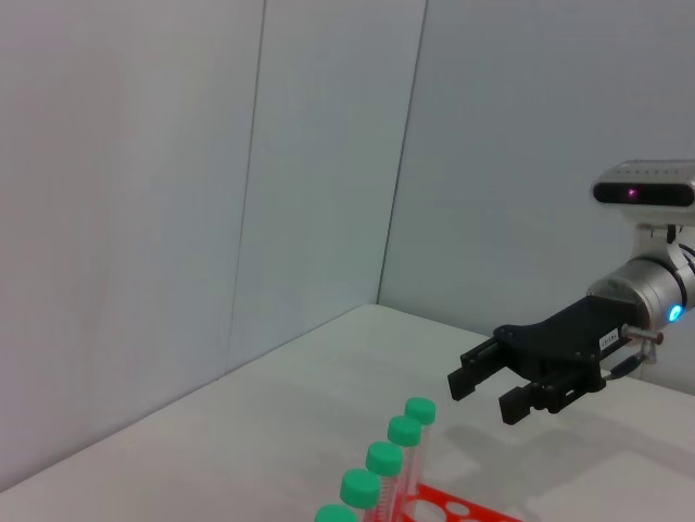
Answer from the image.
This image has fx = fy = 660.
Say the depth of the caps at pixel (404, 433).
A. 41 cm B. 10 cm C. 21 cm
A.
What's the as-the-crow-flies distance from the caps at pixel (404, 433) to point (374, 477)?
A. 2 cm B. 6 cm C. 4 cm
B.
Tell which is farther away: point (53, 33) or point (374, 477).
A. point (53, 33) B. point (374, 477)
A.
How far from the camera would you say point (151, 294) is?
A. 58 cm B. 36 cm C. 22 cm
A.
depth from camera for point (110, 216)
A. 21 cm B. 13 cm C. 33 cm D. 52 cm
D.
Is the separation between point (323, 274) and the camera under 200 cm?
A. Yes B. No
A.
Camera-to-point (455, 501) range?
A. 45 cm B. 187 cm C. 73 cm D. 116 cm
A.
